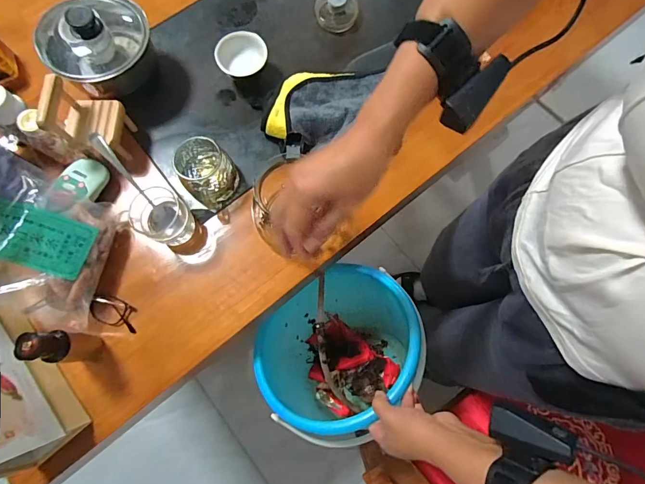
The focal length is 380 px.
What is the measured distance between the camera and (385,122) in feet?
1.042

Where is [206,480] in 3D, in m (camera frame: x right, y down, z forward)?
(-0.328, 0.673, 1.068)

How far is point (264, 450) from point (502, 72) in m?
1.124

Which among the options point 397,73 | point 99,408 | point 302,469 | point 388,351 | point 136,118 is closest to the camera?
point 397,73

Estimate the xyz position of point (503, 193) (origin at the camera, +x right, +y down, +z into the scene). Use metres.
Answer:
(0.235, -0.063, 0.484)

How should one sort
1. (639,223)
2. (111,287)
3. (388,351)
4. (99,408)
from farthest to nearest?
(388,351), (111,287), (99,408), (639,223)

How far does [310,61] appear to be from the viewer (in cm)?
66.8

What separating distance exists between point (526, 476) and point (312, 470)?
3.006 ft

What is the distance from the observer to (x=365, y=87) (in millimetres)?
601

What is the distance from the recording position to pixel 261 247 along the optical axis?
0.564m

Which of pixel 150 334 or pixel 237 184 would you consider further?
pixel 237 184

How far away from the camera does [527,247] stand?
0.377 m

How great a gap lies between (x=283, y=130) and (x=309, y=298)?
299mm

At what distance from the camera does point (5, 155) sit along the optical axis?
19.48 inches

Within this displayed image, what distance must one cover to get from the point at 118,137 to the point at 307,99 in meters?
0.291

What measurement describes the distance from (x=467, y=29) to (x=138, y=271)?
0.513 metres

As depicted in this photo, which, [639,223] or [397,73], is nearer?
[639,223]

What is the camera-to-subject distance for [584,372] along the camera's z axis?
0.348 m

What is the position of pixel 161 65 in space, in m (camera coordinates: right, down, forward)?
(-0.269, -0.296, 0.634)

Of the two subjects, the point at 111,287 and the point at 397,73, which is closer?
the point at 397,73

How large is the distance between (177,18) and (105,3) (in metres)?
0.116

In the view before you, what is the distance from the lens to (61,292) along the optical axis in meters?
0.506

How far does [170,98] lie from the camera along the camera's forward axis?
0.634 meters
